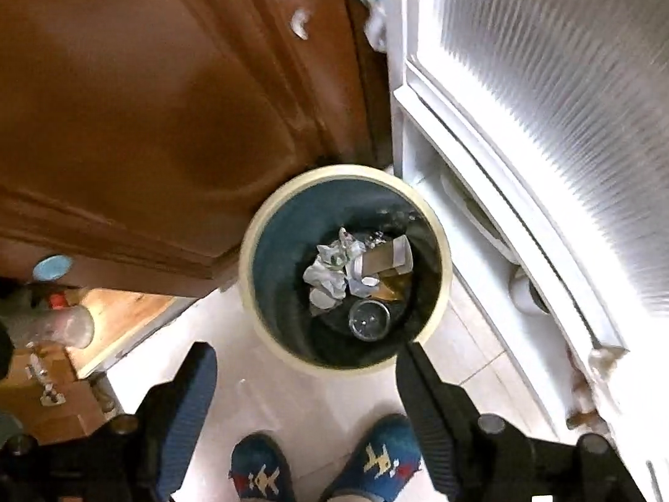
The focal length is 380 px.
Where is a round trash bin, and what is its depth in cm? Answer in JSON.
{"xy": [306, 211], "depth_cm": 49.5}
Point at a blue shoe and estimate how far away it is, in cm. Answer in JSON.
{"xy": [382, 465], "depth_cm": 51.9}
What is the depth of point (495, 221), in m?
0.240
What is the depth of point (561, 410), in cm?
42.5
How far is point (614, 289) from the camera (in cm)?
16.3
